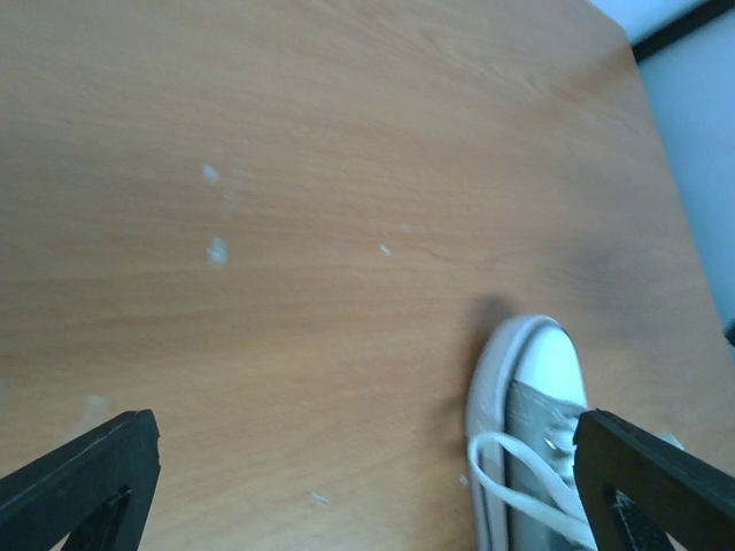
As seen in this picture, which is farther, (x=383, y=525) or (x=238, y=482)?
(x=383, y=525)

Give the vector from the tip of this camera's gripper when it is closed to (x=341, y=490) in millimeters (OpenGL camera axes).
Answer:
(-11, -65, -114)

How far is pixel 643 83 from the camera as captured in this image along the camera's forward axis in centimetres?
73.2

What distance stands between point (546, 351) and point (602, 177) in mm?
310

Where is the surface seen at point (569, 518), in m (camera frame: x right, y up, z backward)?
(0.101, -0.118, -0.218)

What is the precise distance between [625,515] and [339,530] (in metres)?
0.154

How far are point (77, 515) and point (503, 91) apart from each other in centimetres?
43.0

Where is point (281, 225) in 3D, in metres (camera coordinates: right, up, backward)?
(-0.041, 0.026, -0.228)

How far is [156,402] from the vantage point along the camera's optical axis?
17.2 centimetres

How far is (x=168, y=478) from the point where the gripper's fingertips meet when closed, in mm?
112

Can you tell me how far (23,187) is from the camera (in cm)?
16.5

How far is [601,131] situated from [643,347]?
25.4cm

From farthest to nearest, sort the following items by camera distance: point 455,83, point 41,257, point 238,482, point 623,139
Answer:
point 623,139
point 455,83
point 238,482
point 41,257

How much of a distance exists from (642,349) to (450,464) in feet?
0.962

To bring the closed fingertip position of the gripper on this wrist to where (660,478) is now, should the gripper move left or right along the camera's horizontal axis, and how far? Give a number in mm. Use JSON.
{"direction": "right", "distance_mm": 44}

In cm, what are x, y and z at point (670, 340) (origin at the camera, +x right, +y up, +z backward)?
(33.3, -6.8, -48.3)

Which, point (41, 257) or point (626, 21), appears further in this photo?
point (626, 21)

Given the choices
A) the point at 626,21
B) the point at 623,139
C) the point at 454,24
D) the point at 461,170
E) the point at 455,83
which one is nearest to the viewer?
the point at 461,170

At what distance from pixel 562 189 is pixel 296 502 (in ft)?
1.190

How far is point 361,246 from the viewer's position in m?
0.256

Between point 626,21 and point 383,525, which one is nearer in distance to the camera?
point 383,525

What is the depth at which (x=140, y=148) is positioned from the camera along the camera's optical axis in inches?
7.66

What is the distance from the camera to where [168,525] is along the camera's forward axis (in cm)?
16.4

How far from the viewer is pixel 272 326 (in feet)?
0.689

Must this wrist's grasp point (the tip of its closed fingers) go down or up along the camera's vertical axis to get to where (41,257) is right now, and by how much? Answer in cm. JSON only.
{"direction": "up", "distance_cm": 4.2}

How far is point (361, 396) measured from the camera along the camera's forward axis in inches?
9.03

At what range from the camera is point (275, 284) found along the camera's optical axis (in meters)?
0.217
